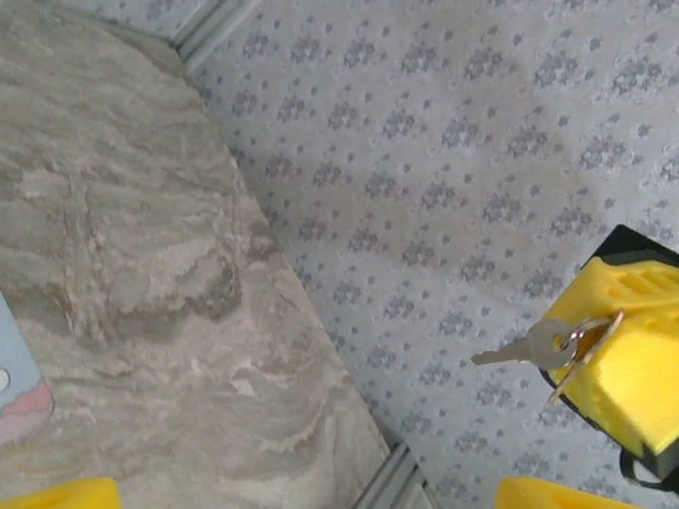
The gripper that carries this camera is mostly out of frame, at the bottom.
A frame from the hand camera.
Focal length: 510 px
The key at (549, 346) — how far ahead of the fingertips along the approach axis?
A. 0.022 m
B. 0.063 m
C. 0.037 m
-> B
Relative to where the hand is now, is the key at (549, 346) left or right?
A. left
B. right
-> B
